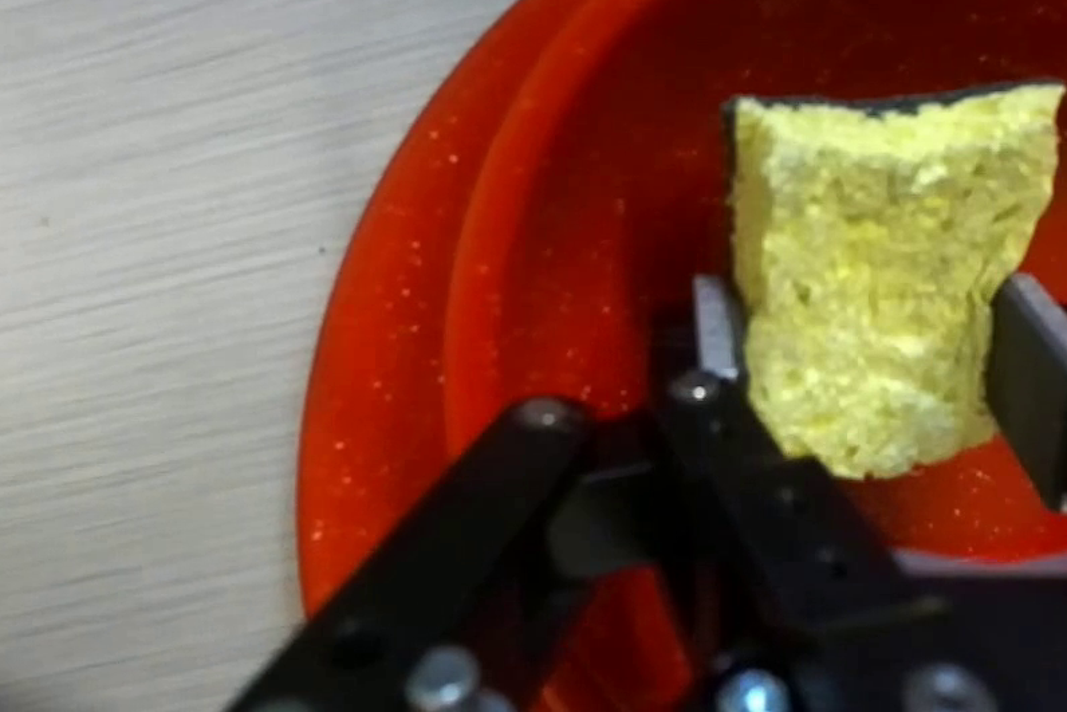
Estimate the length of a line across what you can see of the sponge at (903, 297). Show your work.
True size ≈ 6.0 cm
Edges: (894, 108), (912, 472)
Size in the image = √((912 − 894)² + (472 − 108)²) = 364 px
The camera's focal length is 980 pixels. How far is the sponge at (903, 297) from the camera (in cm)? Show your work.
Depth = focal length × true size / size in the image = 980 × 6.0 / 364 = 16.2 cm
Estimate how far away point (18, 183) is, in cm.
20.6
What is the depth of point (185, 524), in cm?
20.9
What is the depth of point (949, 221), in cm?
15.1
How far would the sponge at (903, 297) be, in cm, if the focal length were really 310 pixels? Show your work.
Depth = focal length × true size / size in the image = 310 × 6.0 / 364 = 5.1 cm
